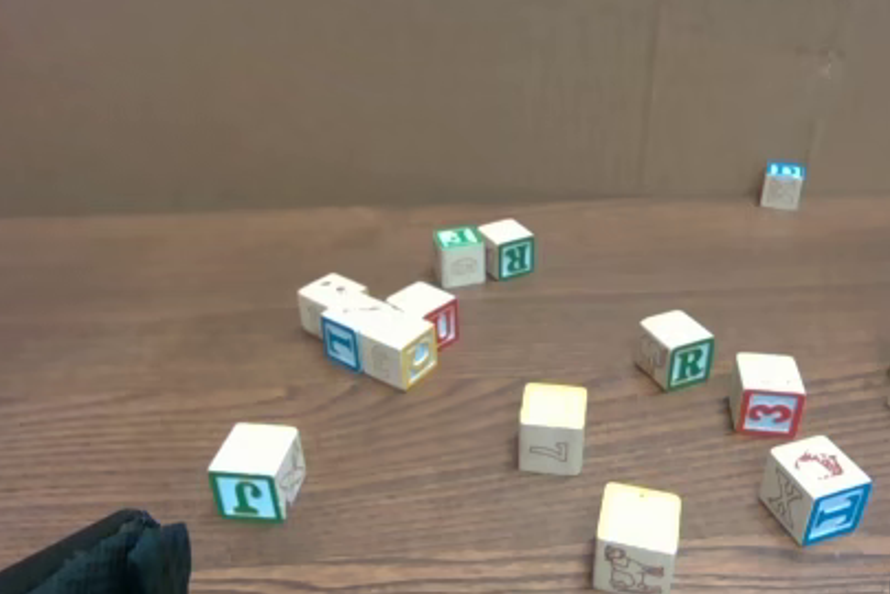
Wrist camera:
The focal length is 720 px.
With x counting up from the image's left edge, would assigning the red-lettered cube near (420, 300)'s x to the wooden cube near (260, 463) by mistake give an x that is too small or too large?
=> too large
If the wooden cube near (260, 463) should be pushed toward the red-lettered cube near (420, 300), do the fingers go on its right or left side in the camera image?
=> left
